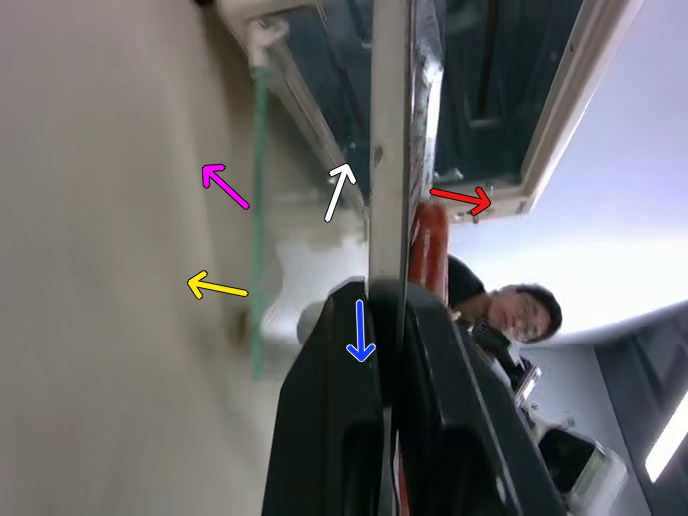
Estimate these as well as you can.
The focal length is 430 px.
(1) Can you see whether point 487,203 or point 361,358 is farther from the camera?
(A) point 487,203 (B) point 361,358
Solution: A
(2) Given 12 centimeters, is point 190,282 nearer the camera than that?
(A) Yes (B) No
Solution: B
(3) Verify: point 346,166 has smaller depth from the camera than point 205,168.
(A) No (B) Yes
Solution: A
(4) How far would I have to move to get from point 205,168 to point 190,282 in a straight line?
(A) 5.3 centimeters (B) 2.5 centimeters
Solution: A
